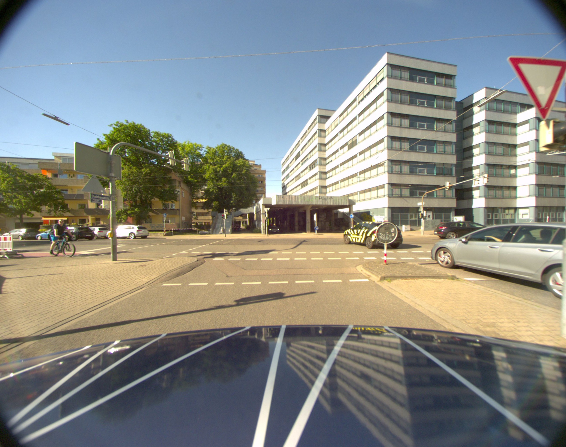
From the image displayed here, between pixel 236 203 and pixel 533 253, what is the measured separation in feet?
157

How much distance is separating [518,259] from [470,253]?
1.05 meters

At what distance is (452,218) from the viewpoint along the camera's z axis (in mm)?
34372

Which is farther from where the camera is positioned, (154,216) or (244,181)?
(244,181)

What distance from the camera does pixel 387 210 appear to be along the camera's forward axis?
31.7 meters

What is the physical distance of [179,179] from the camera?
43.1m

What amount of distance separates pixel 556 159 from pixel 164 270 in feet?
29.6

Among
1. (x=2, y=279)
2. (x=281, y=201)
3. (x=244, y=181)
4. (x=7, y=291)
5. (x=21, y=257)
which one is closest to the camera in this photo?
(x=7, y=291)

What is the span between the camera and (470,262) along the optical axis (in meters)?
5.47

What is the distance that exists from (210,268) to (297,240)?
11.5 meters

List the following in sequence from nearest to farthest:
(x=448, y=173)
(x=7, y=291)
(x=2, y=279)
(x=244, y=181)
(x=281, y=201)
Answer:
(x=7, y=291), (x=2, y=279), (x=281, y=201), (x=448, y=173), (x=244, y=181)

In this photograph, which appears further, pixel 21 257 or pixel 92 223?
pixel 92 223

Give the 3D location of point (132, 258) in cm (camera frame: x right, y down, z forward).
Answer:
(-751, 165, 983)

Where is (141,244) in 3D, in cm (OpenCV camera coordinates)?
(-1178, 158, 1644)

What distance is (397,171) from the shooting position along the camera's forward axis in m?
31.7

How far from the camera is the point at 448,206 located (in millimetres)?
34004

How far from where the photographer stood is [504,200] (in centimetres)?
3535

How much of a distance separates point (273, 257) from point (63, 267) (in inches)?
332

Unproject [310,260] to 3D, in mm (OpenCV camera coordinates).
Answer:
(1139, 1531, 8678)

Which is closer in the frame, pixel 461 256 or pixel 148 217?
pixel 461 256

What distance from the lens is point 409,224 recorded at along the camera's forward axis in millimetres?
32602

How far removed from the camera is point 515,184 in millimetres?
35835

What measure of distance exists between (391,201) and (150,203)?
39.4 metres
